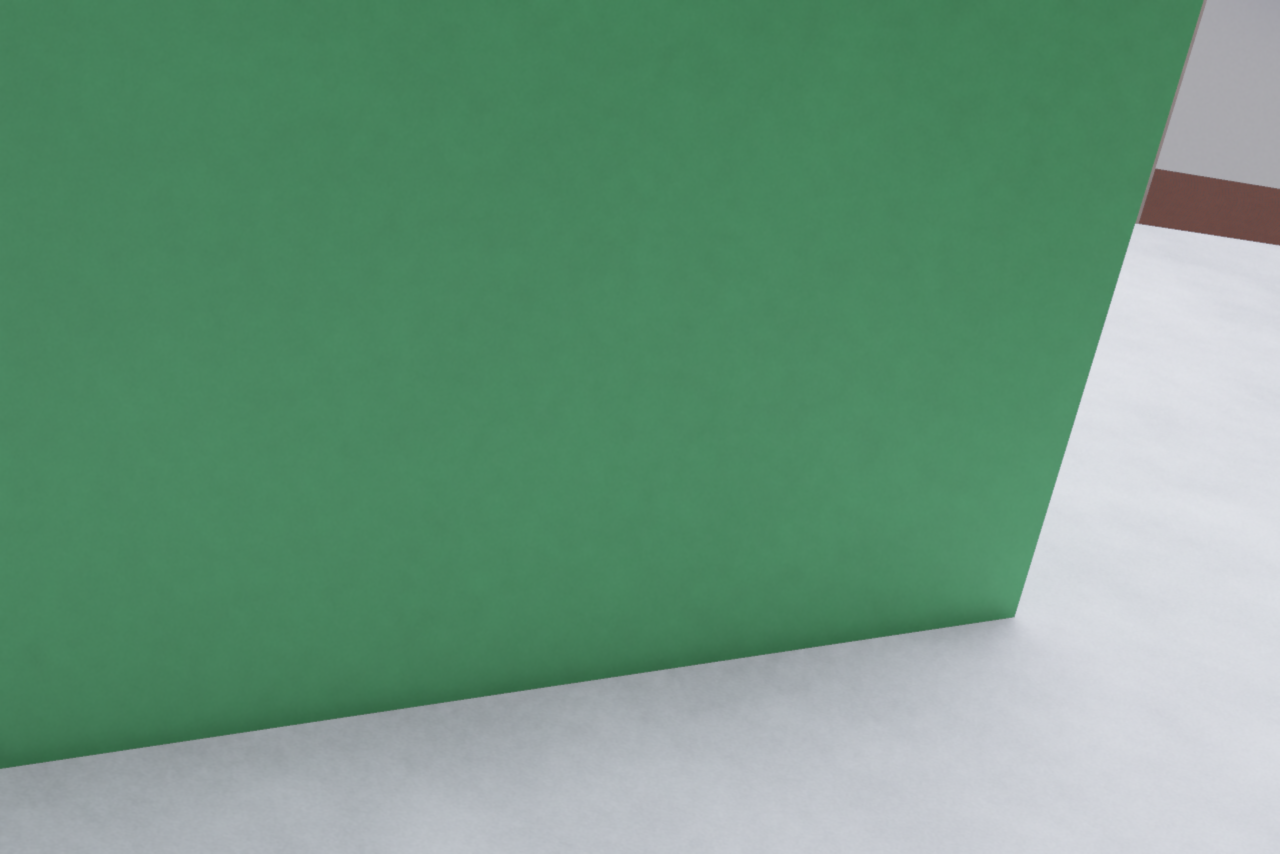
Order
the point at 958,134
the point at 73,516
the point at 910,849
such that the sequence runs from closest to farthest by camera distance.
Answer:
1. the point at 73,516
2. the point at 910,849
3. the point at 958,134

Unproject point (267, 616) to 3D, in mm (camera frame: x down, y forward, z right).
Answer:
(37, 402, -72)

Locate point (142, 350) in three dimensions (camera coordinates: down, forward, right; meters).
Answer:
(-0.013, 0.363, -0.086)

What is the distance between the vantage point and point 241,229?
0.365 m

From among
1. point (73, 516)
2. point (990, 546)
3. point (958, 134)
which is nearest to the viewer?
point (73, 516)

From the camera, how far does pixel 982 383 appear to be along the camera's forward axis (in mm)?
502

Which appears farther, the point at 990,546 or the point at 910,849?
the point at 990,546

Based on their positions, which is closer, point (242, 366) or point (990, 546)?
point (242, 366)

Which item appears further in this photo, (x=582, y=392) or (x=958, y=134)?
(x=958, y=134)

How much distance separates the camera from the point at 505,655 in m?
0.444

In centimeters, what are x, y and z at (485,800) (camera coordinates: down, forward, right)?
(7.3, 40.6, -3.0)

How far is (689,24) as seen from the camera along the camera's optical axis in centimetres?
40.5

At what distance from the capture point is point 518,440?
1.385 feet

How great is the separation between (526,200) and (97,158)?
0.087 m

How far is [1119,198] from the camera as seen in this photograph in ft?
1.656

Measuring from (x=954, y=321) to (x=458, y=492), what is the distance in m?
0.135

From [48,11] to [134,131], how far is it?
1.00 inches

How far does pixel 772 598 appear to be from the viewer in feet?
1.602

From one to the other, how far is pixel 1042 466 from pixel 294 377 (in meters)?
0.221

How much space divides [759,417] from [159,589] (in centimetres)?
14.2

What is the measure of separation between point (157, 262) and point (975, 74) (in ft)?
0.630

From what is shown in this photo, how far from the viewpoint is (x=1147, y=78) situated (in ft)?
1.617

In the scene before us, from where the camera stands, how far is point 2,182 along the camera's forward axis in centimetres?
33.5
